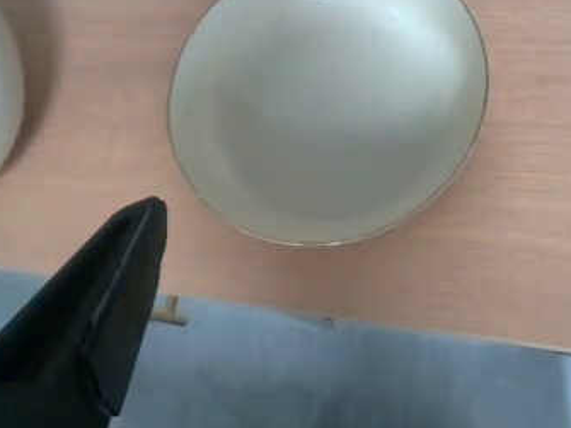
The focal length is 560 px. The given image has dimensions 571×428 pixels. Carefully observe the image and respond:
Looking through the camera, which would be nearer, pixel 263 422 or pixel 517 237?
pixel 517 237

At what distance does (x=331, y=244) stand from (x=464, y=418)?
80.5 cm

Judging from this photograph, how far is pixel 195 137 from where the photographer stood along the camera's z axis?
281mm

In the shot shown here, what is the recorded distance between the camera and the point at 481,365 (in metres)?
0.931

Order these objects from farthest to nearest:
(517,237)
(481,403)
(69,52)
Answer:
(481,403) > (69,52) > (517,237)

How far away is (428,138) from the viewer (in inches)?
10.18

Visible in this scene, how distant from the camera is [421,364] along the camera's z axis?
96.1 centimetres

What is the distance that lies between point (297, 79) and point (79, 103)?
118 mm

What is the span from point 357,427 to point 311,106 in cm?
81.8

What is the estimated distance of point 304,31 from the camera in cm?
29.2

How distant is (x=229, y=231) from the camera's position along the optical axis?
0.874ft

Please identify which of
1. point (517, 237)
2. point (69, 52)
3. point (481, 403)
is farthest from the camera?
point (481, 403)

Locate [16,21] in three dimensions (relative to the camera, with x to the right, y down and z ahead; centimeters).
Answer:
(-15.2, -11.0, 34.0)

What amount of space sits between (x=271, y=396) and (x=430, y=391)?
0.944 feet

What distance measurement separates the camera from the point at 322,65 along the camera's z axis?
0.283 metres

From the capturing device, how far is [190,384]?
1.076 meters

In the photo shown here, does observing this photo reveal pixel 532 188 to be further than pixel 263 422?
No

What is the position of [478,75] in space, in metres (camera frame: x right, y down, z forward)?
(0.087, -0.062, 0.247)

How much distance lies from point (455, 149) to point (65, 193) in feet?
0.633

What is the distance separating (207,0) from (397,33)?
0.360ft

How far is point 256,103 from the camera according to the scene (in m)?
0.285

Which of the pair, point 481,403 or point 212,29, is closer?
point 212,29

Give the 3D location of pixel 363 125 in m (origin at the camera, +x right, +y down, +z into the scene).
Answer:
(0.038, -0.043, 0.268)
